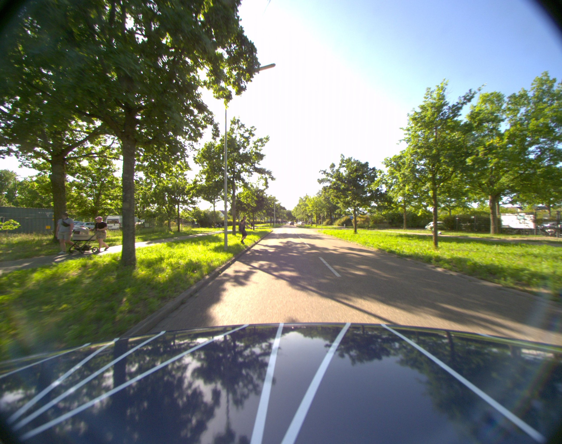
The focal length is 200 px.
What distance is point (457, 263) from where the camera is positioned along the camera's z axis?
24.3ft

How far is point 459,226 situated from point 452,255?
66.8ft

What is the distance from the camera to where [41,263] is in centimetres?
716

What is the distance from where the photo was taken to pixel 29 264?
7.11 m

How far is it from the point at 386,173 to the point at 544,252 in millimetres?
8047

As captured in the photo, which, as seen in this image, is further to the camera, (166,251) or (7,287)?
(166,251)

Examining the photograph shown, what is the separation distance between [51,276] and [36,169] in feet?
36.2

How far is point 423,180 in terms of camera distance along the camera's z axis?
1148cm

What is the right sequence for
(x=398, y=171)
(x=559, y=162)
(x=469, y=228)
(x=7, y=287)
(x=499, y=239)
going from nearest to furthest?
1. (x=7, y=287)
2. (x=398, y=171)
3. (x=559, y=162)
4. (x=499, y=239)
5. (x=469, y=228)

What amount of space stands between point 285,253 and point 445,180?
8.52 m

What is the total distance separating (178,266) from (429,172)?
12.7 meters

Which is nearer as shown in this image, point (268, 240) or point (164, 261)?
point (164, 261)

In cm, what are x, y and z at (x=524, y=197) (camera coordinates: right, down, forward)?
(2258, -249, 1837)

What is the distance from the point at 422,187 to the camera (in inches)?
442

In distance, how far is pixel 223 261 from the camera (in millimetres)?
7224

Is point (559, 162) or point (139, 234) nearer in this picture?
point (559, 162)

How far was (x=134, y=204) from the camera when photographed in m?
31.6

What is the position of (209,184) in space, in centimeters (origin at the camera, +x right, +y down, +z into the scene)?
(-590, -321, 1605)

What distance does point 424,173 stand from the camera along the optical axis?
31.8 ft

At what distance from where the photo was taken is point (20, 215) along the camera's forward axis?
61.6ft

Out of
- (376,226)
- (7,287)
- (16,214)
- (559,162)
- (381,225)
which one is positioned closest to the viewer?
(7,287)

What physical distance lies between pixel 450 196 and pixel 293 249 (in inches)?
327

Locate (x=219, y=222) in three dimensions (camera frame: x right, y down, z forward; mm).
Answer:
(-19654, -688, 62305)
